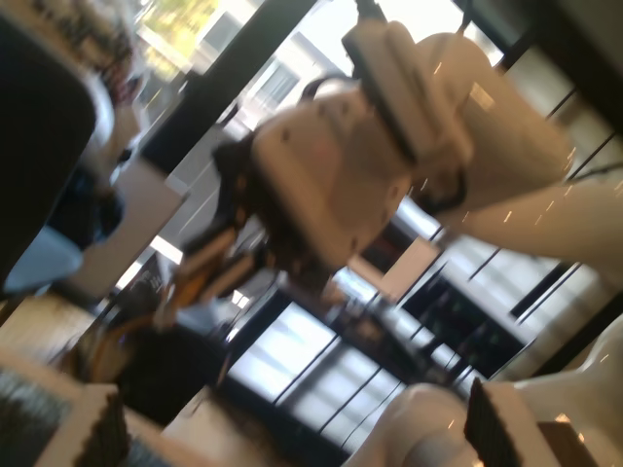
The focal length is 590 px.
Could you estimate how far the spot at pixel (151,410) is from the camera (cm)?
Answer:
I'd estimate 182.7cm.
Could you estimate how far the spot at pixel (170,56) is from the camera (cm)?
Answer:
I'd estimate 234.3cm.
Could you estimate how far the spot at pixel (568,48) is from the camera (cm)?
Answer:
I'd estimate 252.9cm.
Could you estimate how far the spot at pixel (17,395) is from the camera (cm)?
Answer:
I'd estimate 52.5cm.
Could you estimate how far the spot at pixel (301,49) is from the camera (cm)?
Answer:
I'd estimate 269.9cm.
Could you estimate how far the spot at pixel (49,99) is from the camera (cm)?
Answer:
I'd estimate 93.8cm.
